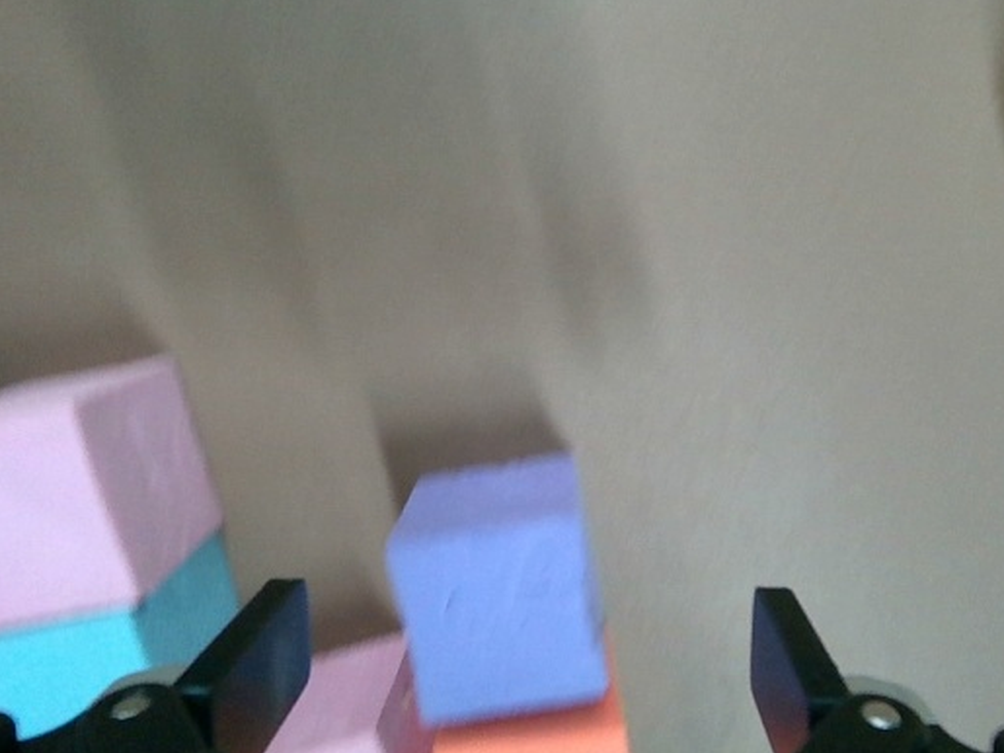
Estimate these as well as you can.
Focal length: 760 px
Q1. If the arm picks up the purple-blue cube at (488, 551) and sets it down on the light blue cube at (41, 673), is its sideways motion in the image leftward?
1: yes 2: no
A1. 1

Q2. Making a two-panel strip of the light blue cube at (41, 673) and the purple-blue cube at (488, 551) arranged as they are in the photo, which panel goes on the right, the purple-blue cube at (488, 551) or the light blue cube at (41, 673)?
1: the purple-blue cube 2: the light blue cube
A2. 1

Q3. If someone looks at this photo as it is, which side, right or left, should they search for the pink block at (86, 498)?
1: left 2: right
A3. 1

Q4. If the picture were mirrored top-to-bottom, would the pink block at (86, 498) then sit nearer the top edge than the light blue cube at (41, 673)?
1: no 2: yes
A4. 1

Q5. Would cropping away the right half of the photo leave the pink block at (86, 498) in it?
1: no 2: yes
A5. 2

